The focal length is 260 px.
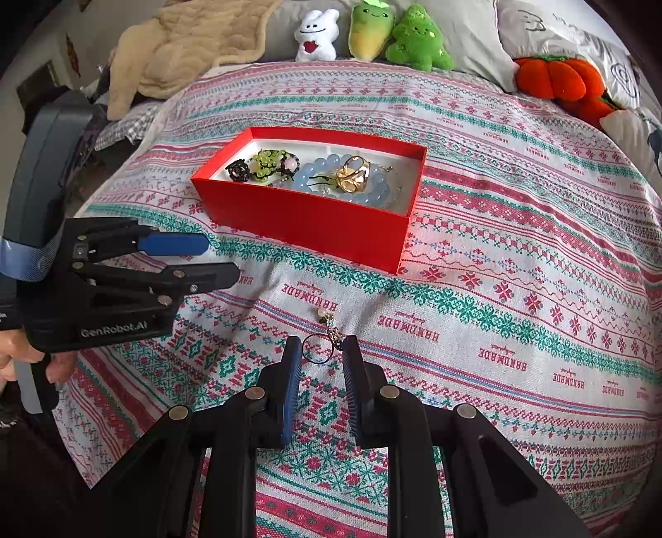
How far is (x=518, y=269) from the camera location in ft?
0.533

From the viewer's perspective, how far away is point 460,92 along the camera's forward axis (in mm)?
287

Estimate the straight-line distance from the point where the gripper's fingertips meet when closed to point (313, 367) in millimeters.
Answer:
31

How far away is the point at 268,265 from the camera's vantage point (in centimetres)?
19.1

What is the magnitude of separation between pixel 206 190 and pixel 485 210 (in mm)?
255

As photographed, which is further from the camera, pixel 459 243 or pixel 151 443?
pixel 459 243

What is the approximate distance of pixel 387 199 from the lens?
0.172 m

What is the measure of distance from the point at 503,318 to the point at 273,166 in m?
0.219

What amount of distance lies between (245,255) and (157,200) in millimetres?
156

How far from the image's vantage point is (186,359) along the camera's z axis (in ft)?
0.521

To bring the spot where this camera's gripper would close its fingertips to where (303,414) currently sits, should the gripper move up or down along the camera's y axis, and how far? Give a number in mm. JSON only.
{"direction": "down", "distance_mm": 41}

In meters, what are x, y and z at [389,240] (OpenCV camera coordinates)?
(0.041, -0.025, 0.156)

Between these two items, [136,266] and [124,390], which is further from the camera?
[136,266]

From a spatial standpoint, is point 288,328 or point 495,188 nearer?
point 288,328

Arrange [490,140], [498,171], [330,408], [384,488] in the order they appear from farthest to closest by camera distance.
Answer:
[490,140]
[498,171]
[330,408]
[384,488]

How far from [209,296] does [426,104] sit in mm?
384

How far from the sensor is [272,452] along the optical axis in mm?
113

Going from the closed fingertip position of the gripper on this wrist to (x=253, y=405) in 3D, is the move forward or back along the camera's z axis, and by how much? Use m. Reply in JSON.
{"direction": "back", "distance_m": 0.061}

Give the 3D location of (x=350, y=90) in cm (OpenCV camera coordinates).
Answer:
(4.4, -31.6, 33.7)

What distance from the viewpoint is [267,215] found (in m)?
0.188

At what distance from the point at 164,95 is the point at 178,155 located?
2.359ft

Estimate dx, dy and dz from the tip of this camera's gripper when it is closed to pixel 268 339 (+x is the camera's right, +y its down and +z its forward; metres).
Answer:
(-0.038, 0.003, 0.035)

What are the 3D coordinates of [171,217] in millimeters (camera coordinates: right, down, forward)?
(-158, -65, 225)

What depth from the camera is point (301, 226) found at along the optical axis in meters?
0.182

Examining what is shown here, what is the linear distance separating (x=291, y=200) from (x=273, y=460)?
15.8 centimetres

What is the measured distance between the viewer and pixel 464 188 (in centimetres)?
21.6

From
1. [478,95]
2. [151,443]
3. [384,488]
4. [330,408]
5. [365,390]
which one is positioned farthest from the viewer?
[478,95]
